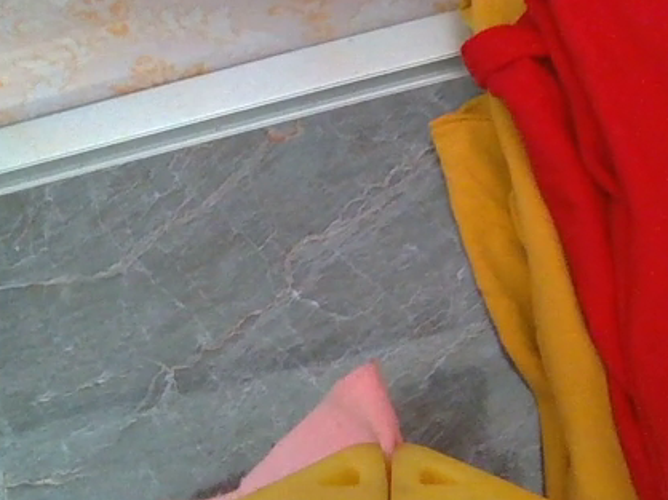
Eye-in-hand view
What's the as-the-crow-flies distance from the spot at (131,334) to the folded orange-yellow t-shirt @ (513,246) in cm? No need to be exact.
14 centimetres.
Along the viewing direction, how far away is the folded orange-yellow t-shirt @ (513,246) in cm? No need to be exact.
21 centimetres.
What's the distance to the spot at (131,334) from the camera position in cm? No need to be exact.
23 centimetres.
How far is the spot at (283,123) from where the picture was taken in cm? No need to be exact.
24 centimetres.
what is distance of the spot at (365,232) to the camera
Measure in cm. No need to be exact.
23 centimetres.
